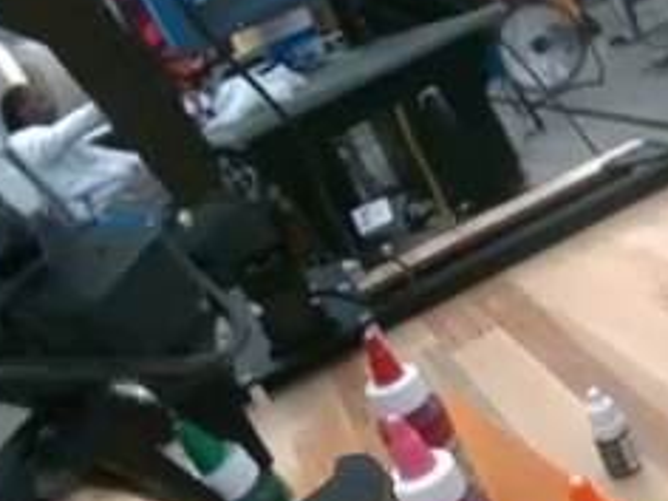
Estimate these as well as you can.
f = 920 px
Given 200cm, is the spot at (570, 205) nearer the camera than that?
A: No B: Yes
B
Given 110cm, is the spot at (587, 225) nearer the camera than that?
A: Yes B: No
A
Given 60cm, is the spot at (431, 315) nearer the camera than that?
A: No B: Yes
A
Given 100cm, is the spot at (604, 304) nearer the camera than that?
A: No B: Yes
B
